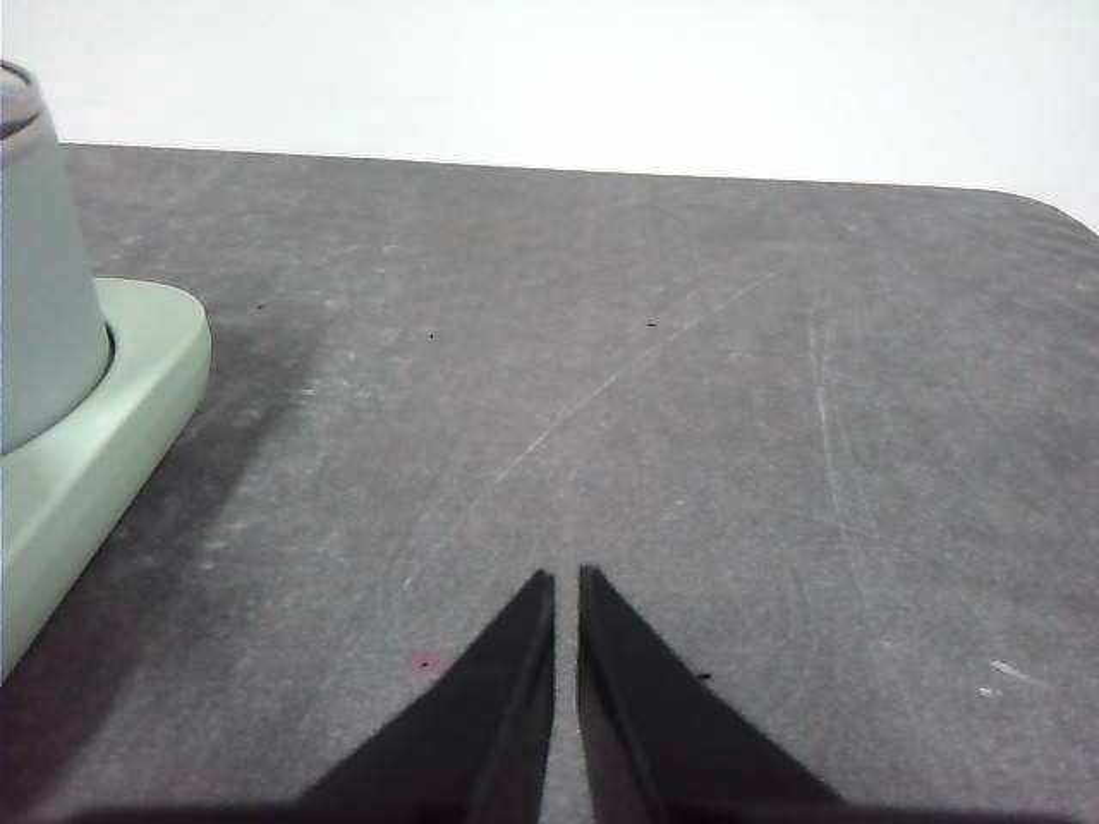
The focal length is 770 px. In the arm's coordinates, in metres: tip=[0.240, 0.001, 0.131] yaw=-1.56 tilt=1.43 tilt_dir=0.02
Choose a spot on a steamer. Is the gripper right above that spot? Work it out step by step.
Steamer: pixel (38, 273)
Where the gripper would land: below the picture
Gap right in the picture ≈ -0.161 m
Gap up in the picture ≈ 0.132 m
Picture right, in the arm's axes = (cos(yaw), sin(yaw)) = (cos(-1.56), sin(-1.56)) = (0.011, -1.000)
Picture up, in the arm's axes = (-sin(yaw), cos(yaw)) = (1.000, 0.011)
Move = gap right × picture right + gap up × picture up = -0.161 × (0.011, -1.000) + 0.132 × (1.000, 0.011) = (0.130, 0.162) m
Goal = tip + move = (0.240, 0.001) + (0.130, 0.162) = (0.370, 0.163) m
Distance to move = √(0.130² + 0.162²) = 0.208 m
Lined up (within 0.02 m)? 0.208 ≥ 0.02, so no
